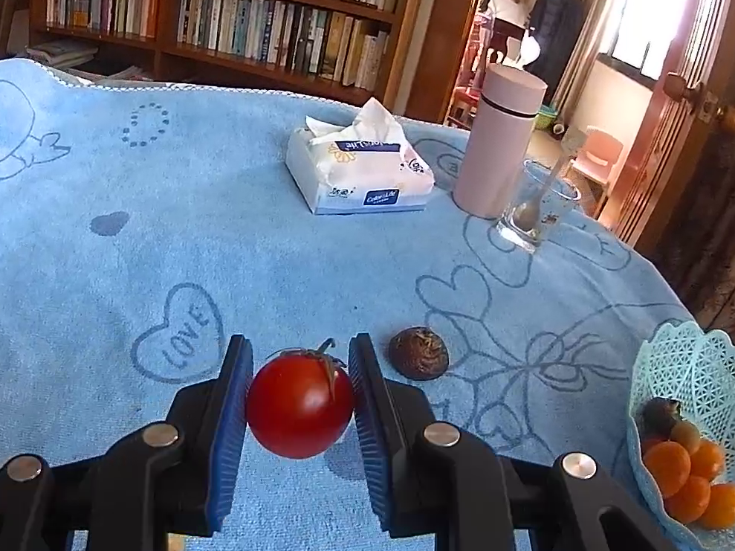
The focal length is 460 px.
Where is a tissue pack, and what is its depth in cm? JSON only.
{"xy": [357, 172], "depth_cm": 40.6}
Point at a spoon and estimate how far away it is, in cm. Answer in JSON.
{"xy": [536, 210], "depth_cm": 41.9}
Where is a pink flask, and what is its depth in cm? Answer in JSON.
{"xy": [499, 143], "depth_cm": 42.1}
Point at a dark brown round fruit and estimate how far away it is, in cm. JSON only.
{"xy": [418, 352], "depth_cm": 27.9}
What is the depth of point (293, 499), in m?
0.206
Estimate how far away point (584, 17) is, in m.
3.534
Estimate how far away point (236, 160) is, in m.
0.453
